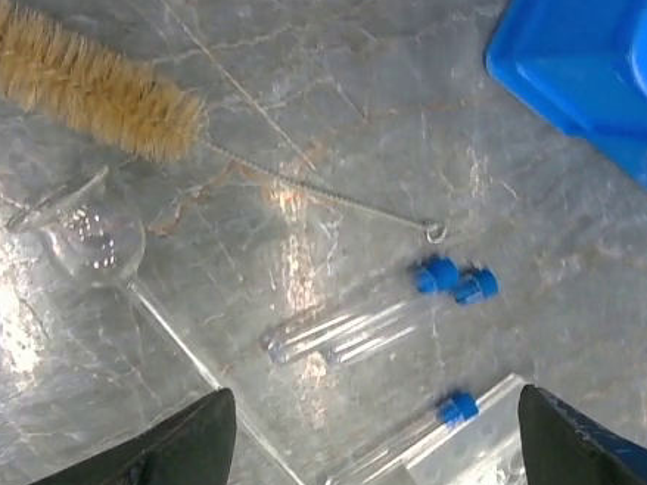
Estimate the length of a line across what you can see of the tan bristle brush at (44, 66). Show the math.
True span ≈ 2.5 cm
Endpoints: (24, 108), (63, 28)
Span in pixels = √((63 − 24)² + (108 − 28)²) = 89 px
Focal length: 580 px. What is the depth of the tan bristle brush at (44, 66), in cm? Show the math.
Depth = focal length × true span ÷ span in pixels = 580 × 2.5 ÷ 89 = 16.3 cm
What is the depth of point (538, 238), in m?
0.279
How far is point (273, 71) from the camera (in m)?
0.205
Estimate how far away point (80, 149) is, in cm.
18.9
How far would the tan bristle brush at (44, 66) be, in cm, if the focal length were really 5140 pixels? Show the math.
Depth = focal length × true span ÷ span in pixels = 5140 × 2.5 ÷ 89 = 144.4 cm
